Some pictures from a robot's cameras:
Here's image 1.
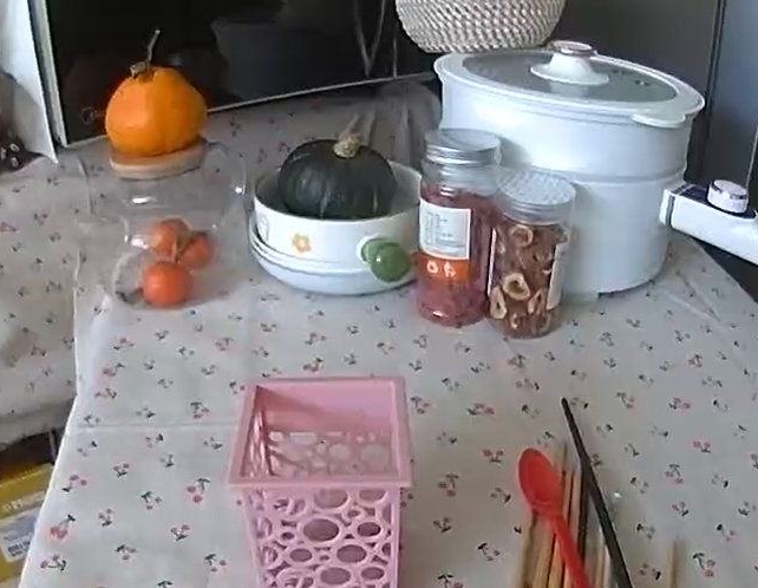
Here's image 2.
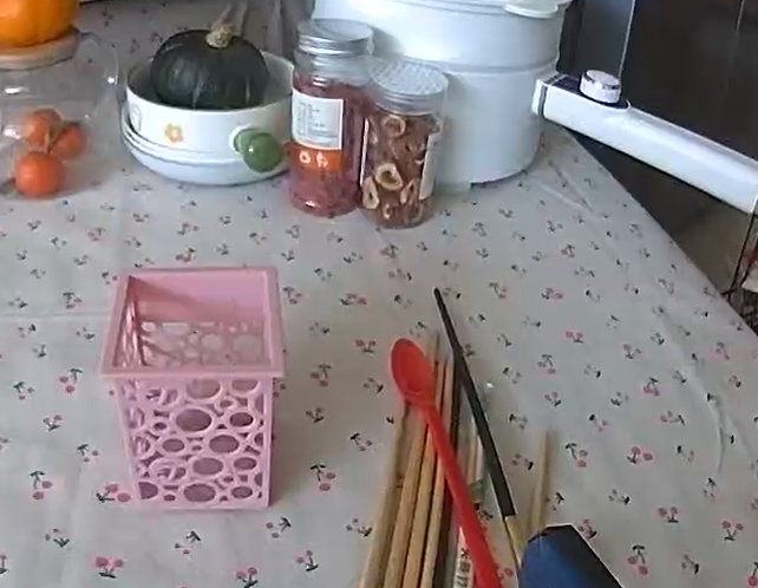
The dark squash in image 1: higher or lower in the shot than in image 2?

lower

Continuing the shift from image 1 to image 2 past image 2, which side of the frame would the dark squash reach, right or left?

left

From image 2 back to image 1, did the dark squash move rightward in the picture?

yes

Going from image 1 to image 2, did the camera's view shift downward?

yes

